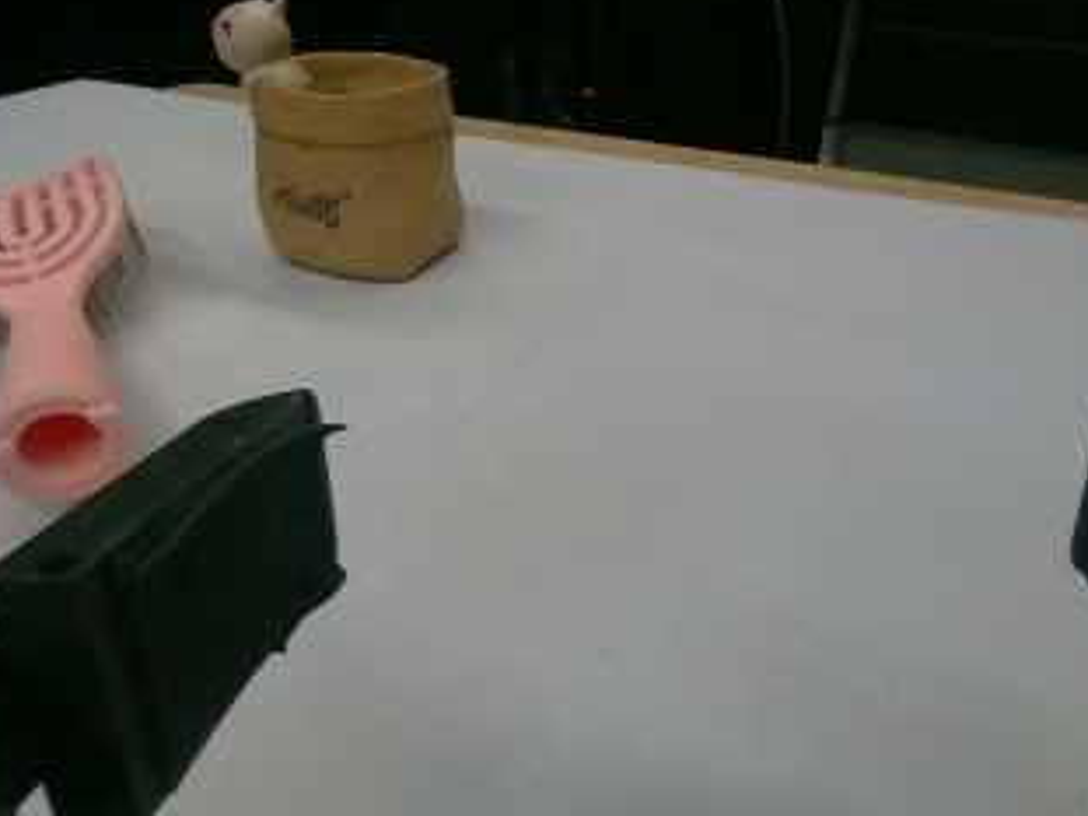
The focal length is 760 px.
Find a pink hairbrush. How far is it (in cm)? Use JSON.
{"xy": [40, 306], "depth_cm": 24.1}
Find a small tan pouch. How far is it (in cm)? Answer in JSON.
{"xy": [358, 166], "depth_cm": 28.9}
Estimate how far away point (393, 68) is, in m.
0.326
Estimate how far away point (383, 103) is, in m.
0.280
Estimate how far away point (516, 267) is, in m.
0.330
